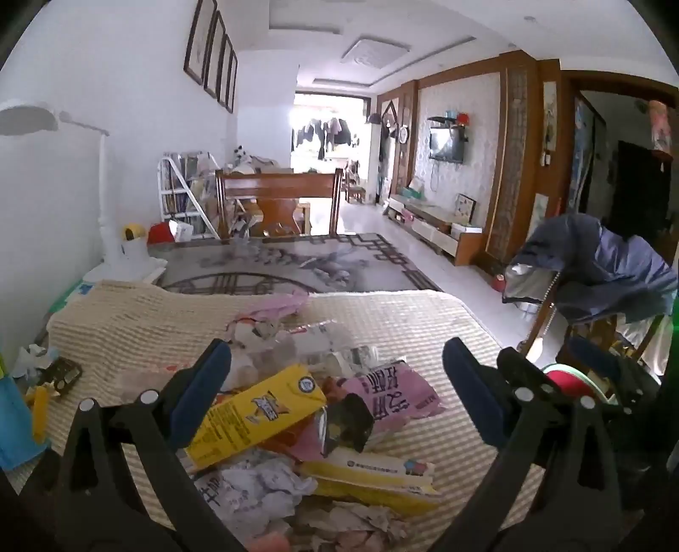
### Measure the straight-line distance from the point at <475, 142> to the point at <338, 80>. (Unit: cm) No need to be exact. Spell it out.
three hundred three centimetres

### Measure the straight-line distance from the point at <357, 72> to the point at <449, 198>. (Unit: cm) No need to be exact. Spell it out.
two hundred seventy-two centimetres

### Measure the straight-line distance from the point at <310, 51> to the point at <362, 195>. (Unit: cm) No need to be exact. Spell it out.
two hundred ninety-nine centimetres

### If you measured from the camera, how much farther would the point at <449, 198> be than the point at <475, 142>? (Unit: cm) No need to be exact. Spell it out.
fifty-nine centimetres

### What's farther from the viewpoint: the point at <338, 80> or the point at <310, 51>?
the point at <338, 80>

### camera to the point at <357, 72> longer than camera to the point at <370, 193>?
no

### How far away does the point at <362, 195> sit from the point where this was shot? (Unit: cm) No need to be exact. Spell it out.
five hundred seven centimetres

